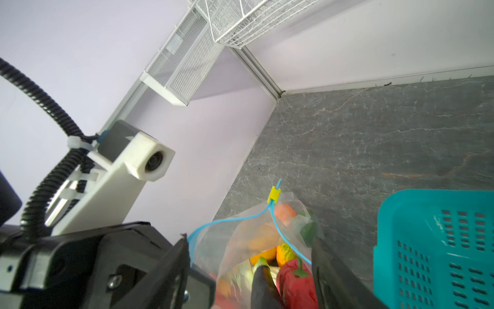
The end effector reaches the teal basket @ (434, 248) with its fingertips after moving 0.24 m right, 0.12 m down and 0.08 m forward.
